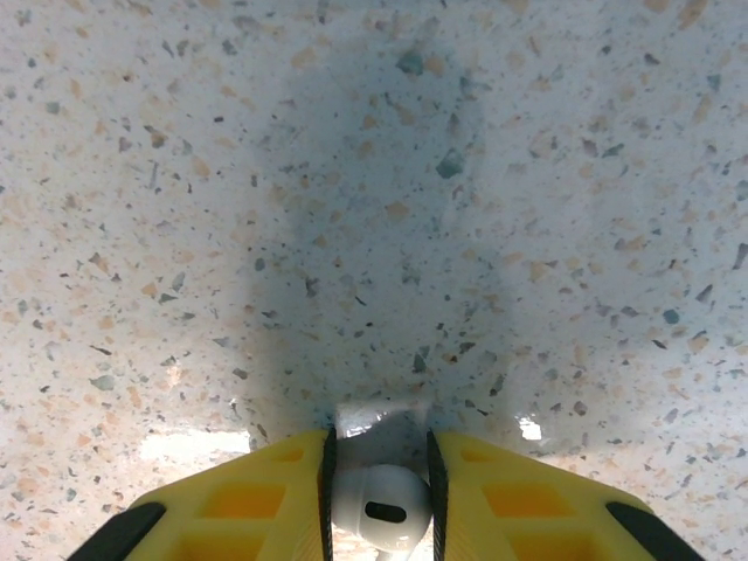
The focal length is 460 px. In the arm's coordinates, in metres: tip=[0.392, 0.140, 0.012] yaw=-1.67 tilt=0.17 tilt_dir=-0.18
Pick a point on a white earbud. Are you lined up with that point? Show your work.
White earbud: pixel (380, 501)
Spot straight below the gripper: (382, 455)
Gap right in the picture: about 0.000 m
Gap up in the picture: about -0.001 m
Picture right, in the arm's axes = (cos(yaw), sin(yaw)) = (cos(-1.67), sin(-1.67)) = (-0.099, -0.995)
Picture up, in the arm's axes = (-sin(yaw), cos(yaw)) = (0.995, -0.099)
Move = gap right * picture right + gap up * picture up = 0.000 * (-0.099, -0.995) + (-0.001) * (0.995, -0.099) = (-0.001, 0.000) m
New position = tip + move = (0.392, 0.140) + (-0.001, 0.000) = (0.391, 0.140) m
Distance to move = sqrt((-0.001)^2 + 0.000^2) = 0.001 m
Lined up (within 0.02 m)? 0.001 < 0.02, so yes
